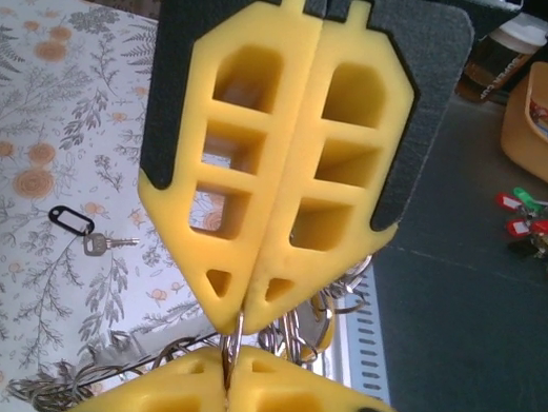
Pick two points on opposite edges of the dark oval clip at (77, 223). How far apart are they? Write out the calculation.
Actual size ≈ 4.8 cm
Opposite edges: (51, 210), (92, 231)
Size in pixels = √((92 − 51)² + (231 − 210)²) = 46 px
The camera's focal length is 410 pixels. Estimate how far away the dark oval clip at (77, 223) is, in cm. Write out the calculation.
Distance from the camera = focal length × actual size ÷ size in pixels = 410 × 4.8 ÷ 46 = 42.8 cm
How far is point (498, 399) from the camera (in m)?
0.422
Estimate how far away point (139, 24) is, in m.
0.617
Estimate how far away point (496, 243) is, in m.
0.543
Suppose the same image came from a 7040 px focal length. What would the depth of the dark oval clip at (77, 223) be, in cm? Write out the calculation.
Distance from the camera = focal length × actual size ÷ size in pixels = 7040 × 4.8 ÷ 46 = 734.6 cm
